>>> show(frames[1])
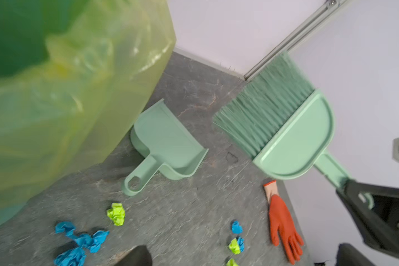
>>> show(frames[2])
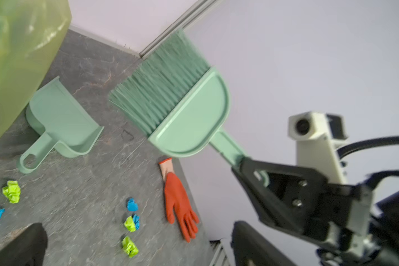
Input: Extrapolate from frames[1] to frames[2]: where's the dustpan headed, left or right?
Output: left
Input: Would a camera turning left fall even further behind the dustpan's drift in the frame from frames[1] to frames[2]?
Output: no
